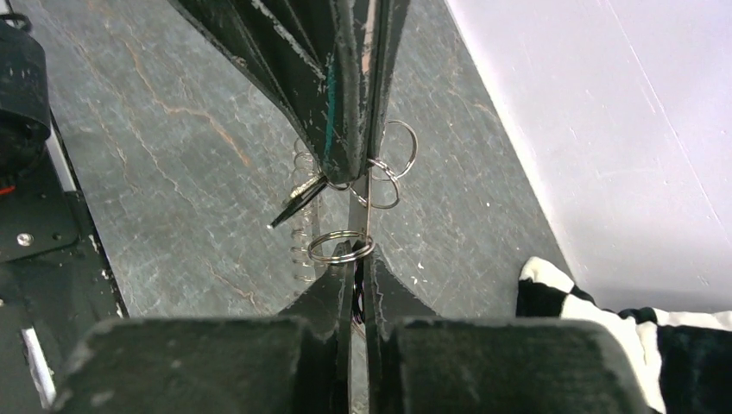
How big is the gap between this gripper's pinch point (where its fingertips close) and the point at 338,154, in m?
0.050

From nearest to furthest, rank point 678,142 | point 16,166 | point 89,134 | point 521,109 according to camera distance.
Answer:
1. point 16,166
2. point 89,134
3. point 678,142
4. point 521,109

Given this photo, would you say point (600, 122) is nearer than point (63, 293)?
No

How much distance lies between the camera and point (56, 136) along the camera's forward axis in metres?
0.357

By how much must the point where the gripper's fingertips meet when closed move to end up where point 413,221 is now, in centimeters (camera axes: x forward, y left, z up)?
(41.0, -7.6, -0.3)

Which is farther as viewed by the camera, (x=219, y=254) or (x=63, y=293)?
(x=219, y=254)

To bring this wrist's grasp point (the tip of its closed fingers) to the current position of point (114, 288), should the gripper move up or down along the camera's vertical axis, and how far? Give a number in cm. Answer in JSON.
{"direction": "down", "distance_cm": 5.9}

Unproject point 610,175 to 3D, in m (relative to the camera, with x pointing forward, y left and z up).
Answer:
(0.663, -0.442, 0.059)

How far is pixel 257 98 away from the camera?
1.581 ft

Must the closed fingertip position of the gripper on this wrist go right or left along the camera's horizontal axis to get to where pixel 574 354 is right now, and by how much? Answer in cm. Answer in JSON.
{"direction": "right", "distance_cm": 2.0}

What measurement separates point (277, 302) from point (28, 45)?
30.5 centimetres

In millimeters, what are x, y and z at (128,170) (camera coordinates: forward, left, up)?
(380, 242, 39)

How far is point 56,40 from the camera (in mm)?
381

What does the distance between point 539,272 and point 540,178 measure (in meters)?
0.218

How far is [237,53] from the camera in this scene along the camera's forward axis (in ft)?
0.345

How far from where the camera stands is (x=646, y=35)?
0.572 m

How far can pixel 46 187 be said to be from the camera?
33.3 cm

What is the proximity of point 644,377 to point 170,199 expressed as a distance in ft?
2.058

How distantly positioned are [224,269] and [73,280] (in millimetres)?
131

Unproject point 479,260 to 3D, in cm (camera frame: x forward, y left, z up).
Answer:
(60.9, -18.8, -8.5)

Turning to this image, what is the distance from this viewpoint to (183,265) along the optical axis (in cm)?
38.2

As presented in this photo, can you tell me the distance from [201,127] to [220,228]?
0.122 metres

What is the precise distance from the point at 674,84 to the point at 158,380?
2.467 feet

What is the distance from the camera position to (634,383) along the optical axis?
0.031 m

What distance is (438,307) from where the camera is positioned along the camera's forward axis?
0.537m

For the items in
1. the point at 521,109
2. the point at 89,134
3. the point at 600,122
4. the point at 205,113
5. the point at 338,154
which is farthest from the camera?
the point at 521,109

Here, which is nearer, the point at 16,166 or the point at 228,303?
the point at 16,166
